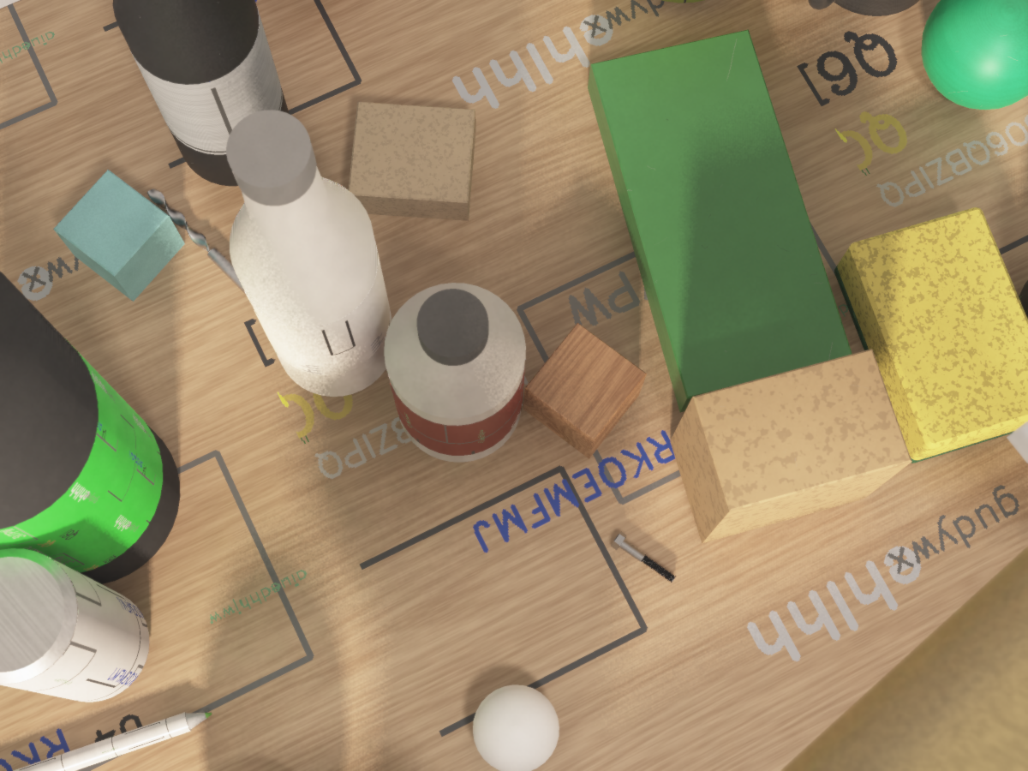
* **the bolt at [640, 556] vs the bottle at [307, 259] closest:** bottle
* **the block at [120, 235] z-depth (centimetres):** 72
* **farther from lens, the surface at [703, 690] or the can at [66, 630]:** surface at [703, 690]
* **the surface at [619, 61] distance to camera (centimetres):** 76
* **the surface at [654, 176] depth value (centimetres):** 74
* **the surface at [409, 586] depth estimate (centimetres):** 71
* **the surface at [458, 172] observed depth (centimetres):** 74
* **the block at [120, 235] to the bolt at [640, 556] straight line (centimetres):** 30
